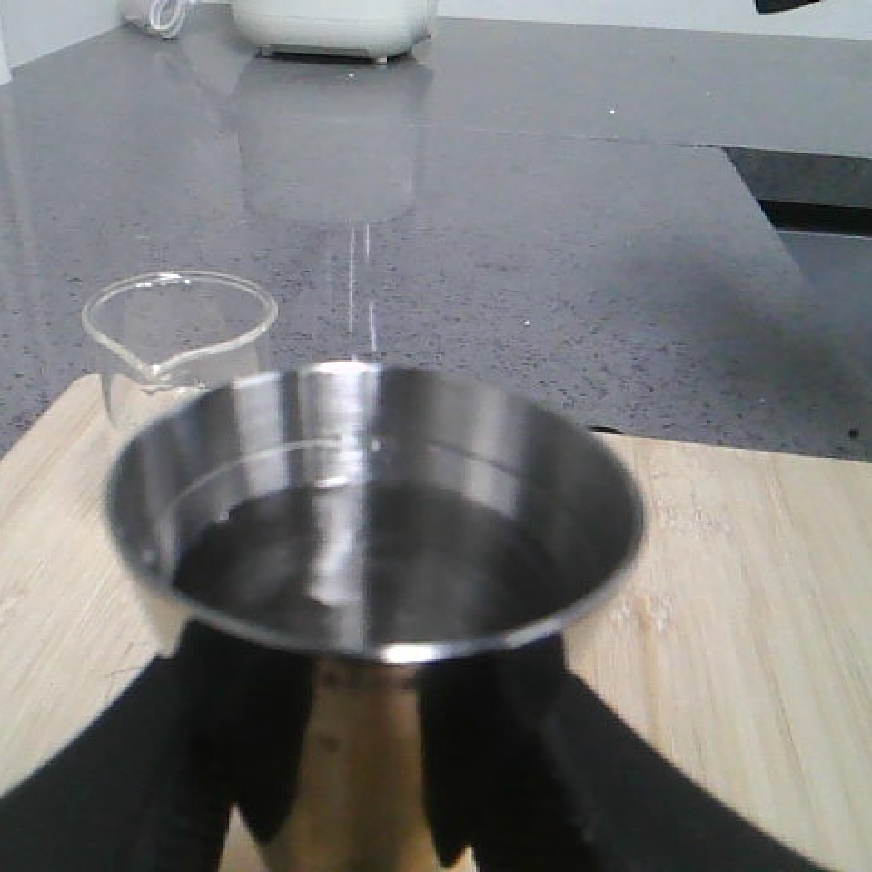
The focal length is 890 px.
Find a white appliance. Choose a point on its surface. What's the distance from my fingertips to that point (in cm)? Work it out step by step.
Where the fingertips would meet: pixel (355, 654), depth ≈ 11.6 cm
White appliance: pixel (351, 28), depth ≈ 89.1 cm
Ahead = object depth - fingertip depth = 89.1 - 11.6 = 77.5 cm
Right of the fingertips ≈ -0.7 cm
Down from the fingertips ≈ -40.0 cm
Total distance = √(ahead² + right² + down²) = √(77.5² + (-0.7)² + (-40.0)²) = 87.2 cm
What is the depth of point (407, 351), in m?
0.386
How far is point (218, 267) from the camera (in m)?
0.460
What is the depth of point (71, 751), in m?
0.076
